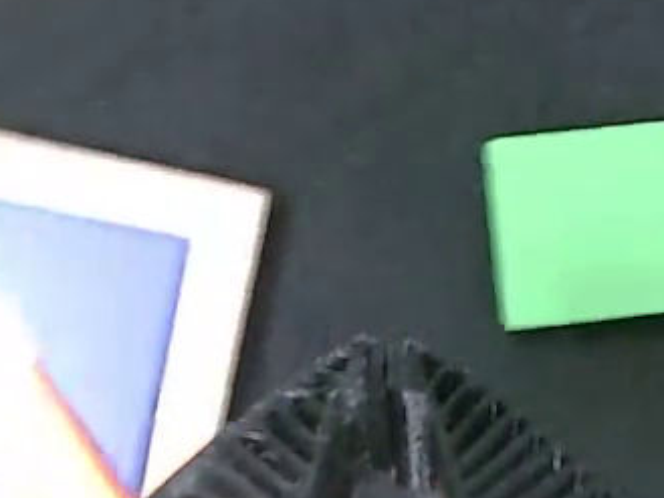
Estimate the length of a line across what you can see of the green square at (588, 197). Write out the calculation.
True size ~ 3.6 cm
Edge pixels: (582, 129), (601, 322)
Size in the image = sqrt((601 - 582)**2 + (322 - 129)**2) = 194 px
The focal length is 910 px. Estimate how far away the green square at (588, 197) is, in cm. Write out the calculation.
Distance from the camera = focal length * true size / size in the image = 910 * 3.6 / 194 = 16.9 cm
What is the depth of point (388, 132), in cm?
17.6
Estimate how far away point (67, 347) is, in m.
0.17
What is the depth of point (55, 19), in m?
0.17
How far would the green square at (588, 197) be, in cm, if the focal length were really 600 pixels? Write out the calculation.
Distance from the camera = focal length * true size / size in the image = 600 * 3.6 / 194 = 11.1 cm
